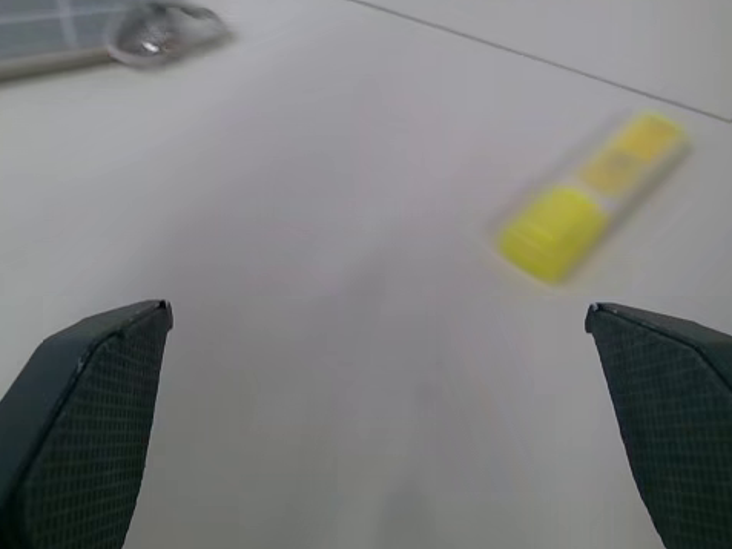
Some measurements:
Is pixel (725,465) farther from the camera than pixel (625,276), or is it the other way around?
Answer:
Pixel (625,276).
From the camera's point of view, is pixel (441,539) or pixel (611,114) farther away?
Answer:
Pixel (611,114).
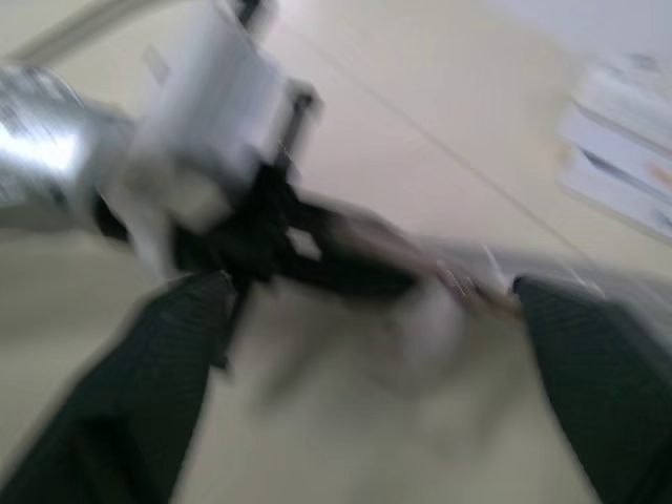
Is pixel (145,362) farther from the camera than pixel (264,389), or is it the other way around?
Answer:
Pixel (264,389).
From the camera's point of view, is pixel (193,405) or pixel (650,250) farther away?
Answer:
Pixel (650,250).
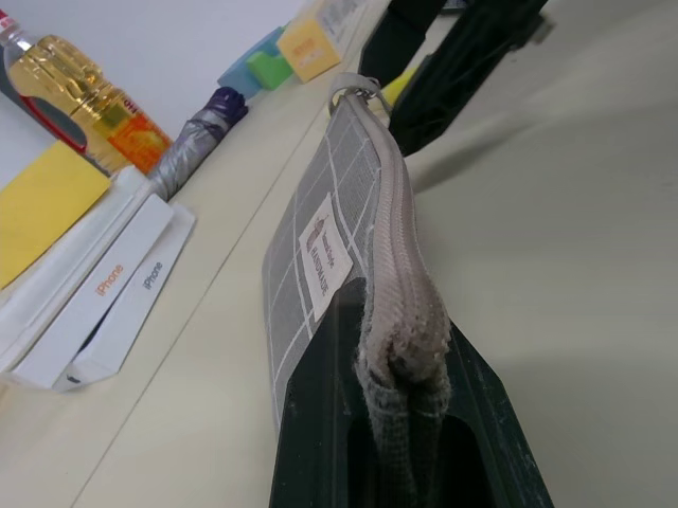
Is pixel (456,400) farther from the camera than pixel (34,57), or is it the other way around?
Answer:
Pixel (34,57).
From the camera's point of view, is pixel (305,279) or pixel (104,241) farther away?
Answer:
Pixel (104,241).
